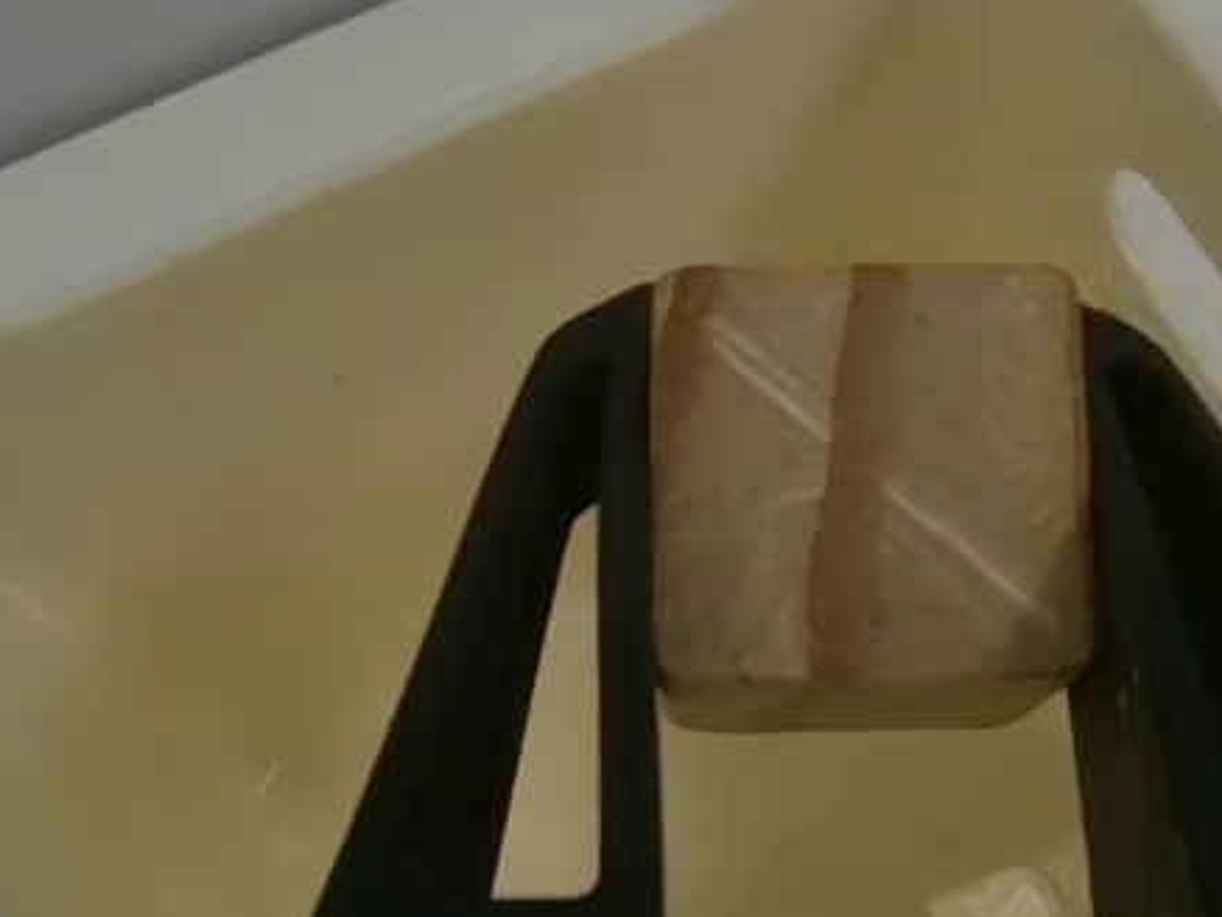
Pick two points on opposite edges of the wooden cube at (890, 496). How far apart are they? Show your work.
Actual size ~ 2.7 cm
Opposite edges: (652, 500), (1086, 493)
Size in pixels = sqrt((1086 - 652)**2 + (500 - 493)**2) = 434 px
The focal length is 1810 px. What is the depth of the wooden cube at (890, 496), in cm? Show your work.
Depth = focal length * actual size / size in pixels = 1810 * 2.7 / 434 = 11.3 cm
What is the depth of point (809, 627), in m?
0.109
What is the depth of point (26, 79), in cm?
28.7
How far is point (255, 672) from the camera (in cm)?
26.3
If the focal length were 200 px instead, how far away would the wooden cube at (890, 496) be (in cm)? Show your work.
Depth = focal length * actual size / size in pixels = 200 * 2.7 / 434 = 1.2 cm
